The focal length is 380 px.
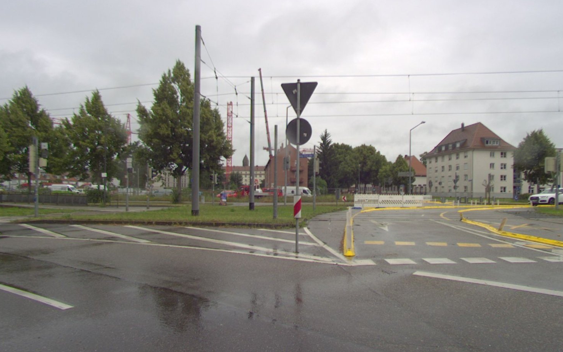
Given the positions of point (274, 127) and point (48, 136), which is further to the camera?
point (48, 136)

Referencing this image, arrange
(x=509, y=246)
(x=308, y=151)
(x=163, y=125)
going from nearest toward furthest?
(x=509, y=246), (x=308, y=151), (x=163, y=125)

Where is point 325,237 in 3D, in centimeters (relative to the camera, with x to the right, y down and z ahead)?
(120, 162, 1037)

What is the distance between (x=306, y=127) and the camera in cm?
837

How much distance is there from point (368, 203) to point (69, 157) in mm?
33396

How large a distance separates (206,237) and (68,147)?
41.0 m

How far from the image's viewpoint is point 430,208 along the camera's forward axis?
3071cm

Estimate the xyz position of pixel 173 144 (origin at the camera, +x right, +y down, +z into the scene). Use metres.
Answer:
(-11.18, -3.16, 40.38)

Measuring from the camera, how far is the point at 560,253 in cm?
740

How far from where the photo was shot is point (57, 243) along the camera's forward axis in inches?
410

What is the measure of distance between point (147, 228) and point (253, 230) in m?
3.75

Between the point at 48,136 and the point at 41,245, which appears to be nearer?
the point at 41,245

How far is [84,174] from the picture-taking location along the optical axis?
45826mm

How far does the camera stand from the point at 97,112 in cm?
4415

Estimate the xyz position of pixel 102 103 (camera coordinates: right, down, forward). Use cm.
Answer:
(-2043, -809, 4487)

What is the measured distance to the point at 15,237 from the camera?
37.9 feet

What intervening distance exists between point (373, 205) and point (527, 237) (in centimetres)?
1936

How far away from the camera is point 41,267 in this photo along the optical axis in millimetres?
19924

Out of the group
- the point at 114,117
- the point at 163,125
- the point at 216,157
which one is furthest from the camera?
the point at 114,117

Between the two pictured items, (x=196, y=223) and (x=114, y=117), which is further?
(x=114, y=117)

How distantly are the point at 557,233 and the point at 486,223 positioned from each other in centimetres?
259

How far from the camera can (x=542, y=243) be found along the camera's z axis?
886 centimetres

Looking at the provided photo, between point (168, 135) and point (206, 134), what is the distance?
4.47m
